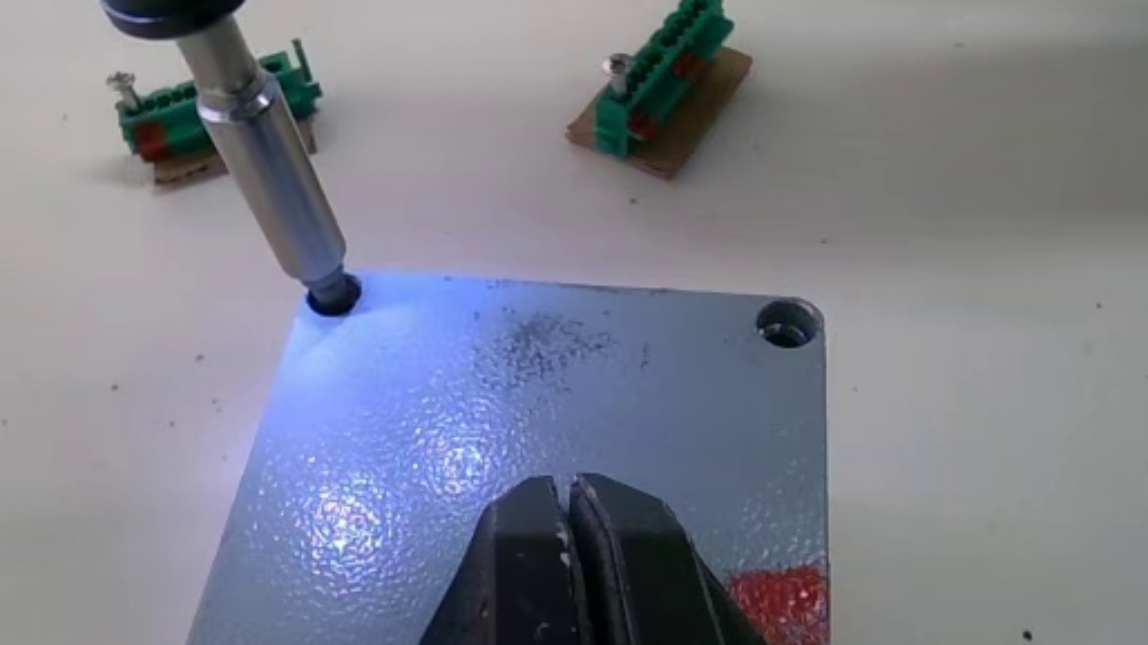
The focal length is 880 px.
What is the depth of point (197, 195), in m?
0.22
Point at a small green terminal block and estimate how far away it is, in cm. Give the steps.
Position in the image: (630, 110)
Endpoints: (641, 49), (688, 86)
Size in the image = sqrt((688 - 641)^2 + (86 - 49)^2) = 60 px
Actual size ≈ 1.4 cm
Depth = focal length * actual size / size in the image = 880 * 1.4 / 60 = 20.5 cm
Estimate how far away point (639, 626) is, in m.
0.07
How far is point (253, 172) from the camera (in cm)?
10.8
